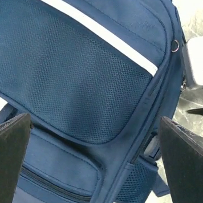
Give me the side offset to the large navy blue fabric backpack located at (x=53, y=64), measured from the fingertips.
Close to 4.5 centimetres to the left.
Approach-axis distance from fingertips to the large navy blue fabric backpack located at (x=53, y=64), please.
Roughly 8.4 centimetres ahead of the tips.
